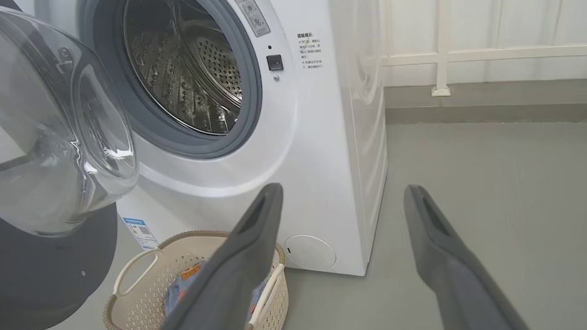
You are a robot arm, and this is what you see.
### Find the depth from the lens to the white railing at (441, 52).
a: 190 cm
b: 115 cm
b

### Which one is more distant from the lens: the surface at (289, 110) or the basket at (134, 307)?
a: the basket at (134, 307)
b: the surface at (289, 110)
a

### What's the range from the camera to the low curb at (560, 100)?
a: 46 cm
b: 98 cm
b

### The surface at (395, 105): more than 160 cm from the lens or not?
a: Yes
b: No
b

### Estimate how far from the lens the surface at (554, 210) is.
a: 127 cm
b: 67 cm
b

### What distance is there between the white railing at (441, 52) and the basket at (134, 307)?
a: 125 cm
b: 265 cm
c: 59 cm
a

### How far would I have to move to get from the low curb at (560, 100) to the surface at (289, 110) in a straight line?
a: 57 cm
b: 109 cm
b

